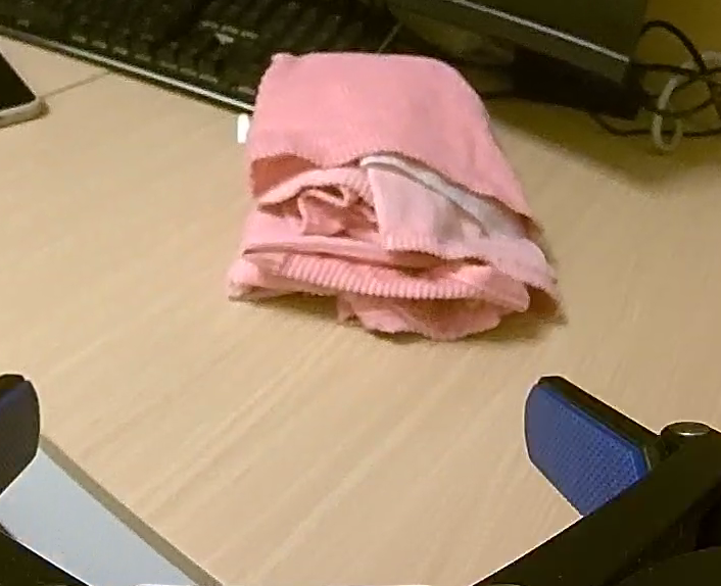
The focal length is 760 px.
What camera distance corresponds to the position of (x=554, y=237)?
45.6 centimetres

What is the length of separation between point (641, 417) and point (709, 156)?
32.3 centimetres

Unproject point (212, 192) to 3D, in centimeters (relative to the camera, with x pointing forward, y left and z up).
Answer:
(44.1, 8.5, 5.8)

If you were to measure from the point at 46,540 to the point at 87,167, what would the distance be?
22.6 cm

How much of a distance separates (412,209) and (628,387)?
5.44 inches

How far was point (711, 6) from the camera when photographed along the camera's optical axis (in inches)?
22.58

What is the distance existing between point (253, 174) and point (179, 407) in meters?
0.121

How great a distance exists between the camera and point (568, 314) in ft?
1.316

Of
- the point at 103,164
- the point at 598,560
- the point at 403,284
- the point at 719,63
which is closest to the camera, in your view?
the point at 598,560

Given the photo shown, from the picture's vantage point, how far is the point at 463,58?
0.623 metres

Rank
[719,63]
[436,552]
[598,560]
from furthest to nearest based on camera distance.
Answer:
1. [719,63]
2. [436,552]
3. [598,560]

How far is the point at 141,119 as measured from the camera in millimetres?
501

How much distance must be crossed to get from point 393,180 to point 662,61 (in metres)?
0.371

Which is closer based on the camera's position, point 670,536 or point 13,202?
point 670,536

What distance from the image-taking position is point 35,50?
57.6cm

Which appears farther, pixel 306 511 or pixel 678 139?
pixel 678 139

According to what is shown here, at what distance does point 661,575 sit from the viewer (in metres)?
0.069

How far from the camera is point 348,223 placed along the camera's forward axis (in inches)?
14.40

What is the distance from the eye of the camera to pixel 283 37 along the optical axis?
0.545 meters

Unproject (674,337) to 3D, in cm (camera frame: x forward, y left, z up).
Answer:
(40.0, -17.2, -2.7)

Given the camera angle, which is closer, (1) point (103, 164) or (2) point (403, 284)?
(2) point (403, 284)

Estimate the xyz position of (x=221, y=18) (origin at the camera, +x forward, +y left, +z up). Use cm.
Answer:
(56.4, 10.5, 21.0)

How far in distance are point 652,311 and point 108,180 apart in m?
0.322
